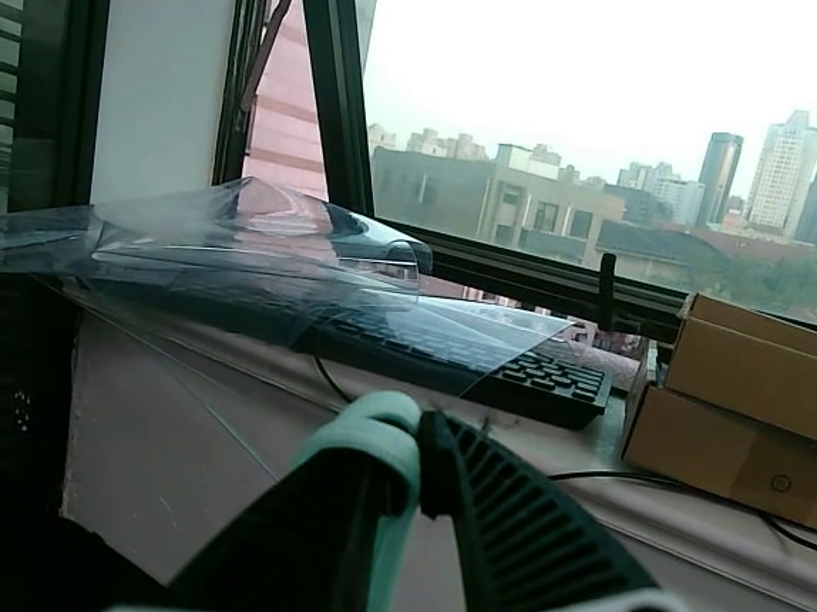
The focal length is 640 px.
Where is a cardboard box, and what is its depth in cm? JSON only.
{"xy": [722, 453], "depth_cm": 32.3}
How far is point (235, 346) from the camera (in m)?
0.466
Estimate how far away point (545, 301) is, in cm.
60.1
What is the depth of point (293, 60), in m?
0.655
